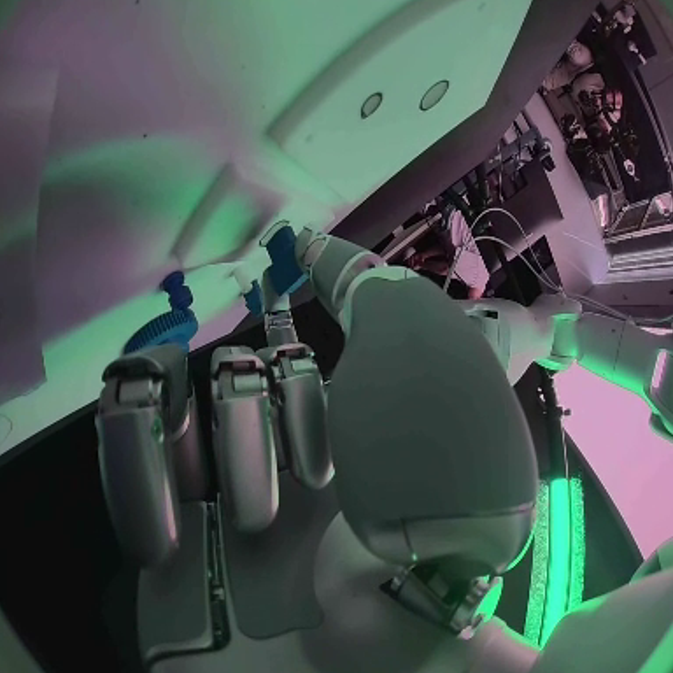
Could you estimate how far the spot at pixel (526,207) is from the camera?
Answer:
99.8 centimeters
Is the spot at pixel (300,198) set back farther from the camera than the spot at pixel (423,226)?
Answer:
No
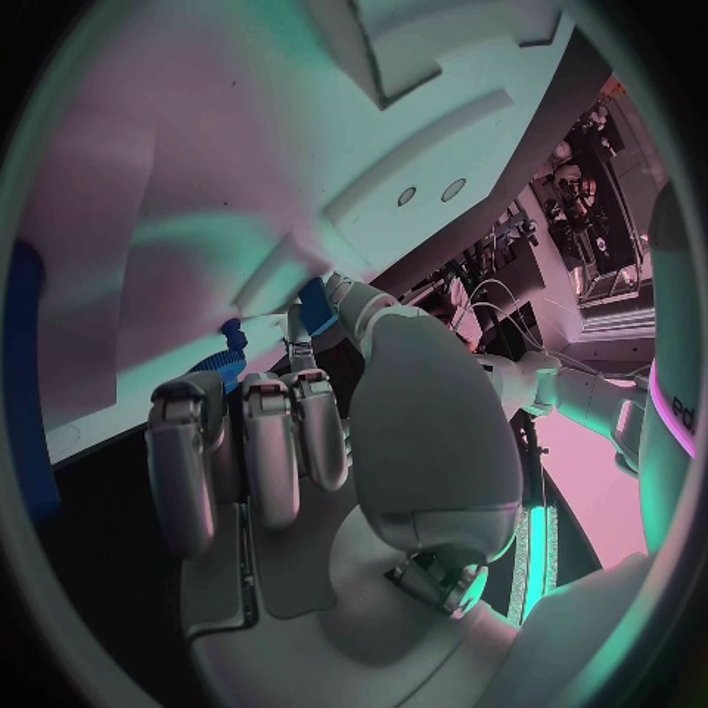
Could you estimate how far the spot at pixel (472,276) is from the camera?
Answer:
64.6 centimeters
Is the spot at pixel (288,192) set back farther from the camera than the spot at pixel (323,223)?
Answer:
No
